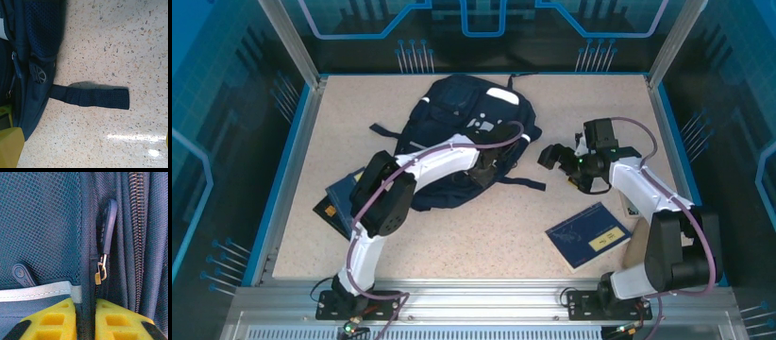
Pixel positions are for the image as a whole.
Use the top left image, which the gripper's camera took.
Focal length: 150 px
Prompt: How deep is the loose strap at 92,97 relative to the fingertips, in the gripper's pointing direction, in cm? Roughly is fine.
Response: 10 cm forward.

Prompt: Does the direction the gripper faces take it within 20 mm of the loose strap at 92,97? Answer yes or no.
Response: no

